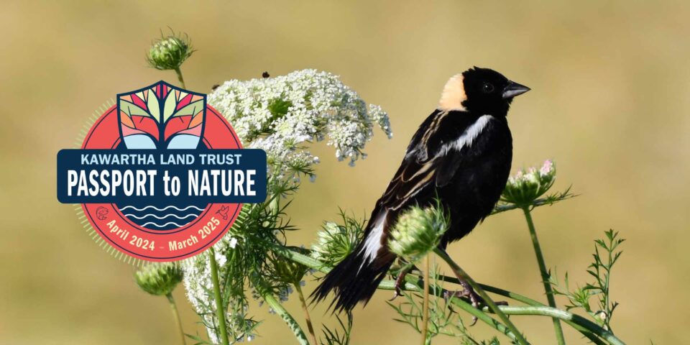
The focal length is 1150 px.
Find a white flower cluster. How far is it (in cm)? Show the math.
Location: (299, 117)
Edges: (208, 101), (389, 129)
Apparent span = √((389 − 208)² + (129 − 101)²) = 183 px
Real span ≈ 9.4 cm
Depth = focal length × real span ÷ apparent span = 1150 × 9.4 ÷ 183 = 59.1 cm
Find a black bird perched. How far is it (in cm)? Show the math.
Location: (441, 172)
Edges: (338, 308), (512, 82)
Apparent span = √((512 − 338)² + (308 − 82)²) = 285 px
Real span ≈ 16.3 cm
Depth = focal length × real span ÷ apparent span = 1150 × 16.3 ÷ 285 = 65.8 cm
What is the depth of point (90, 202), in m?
0.63
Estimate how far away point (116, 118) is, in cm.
62.1
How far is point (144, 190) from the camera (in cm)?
62.4
